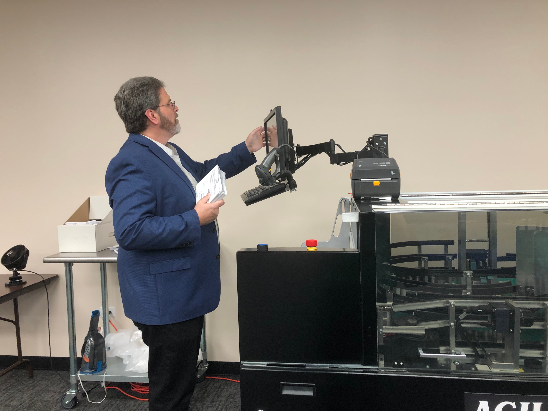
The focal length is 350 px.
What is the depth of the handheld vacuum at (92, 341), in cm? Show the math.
Endpoints: (93, 311), (92, 373)
True span: about 37.7 cm
Apparent span = sqrt((93 - 92)^2 + (373 - 311)^2) = 62 px
Distance from the camera = focal length * true span / apparent span = 350 * 37.7 / 62 = 212.8 cm
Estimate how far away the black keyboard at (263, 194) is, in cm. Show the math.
Endpoints: (242, 200), (285, 184)
True span: about 14.5 cm
Apparent span = sqrt((285 - 242)^2 + (200 - 184)^2) = 46 px
Distance from the camera = focal length * true span / apparent span = 350 * 14.5 / 46 = 110.3 cm
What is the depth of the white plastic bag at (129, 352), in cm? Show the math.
Endpoints: (135, 326), (135, 372)
True span: about 29.1 cm
Apparent span = 372 - 326 = 46 px
Distance from the camera = focal length * true span / apparent span = 350 * 29.1 / 46 = 221.4 cm
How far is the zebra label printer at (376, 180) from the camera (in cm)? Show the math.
Endpoints: (351, 178), (399, 178)
True span: about 16.0 cm
Apparent span = 399 - 351 = 48 px
Distance from the camera = focal length * true span / apparent span = 350 * 16.0 / 48 = 116.7 cm
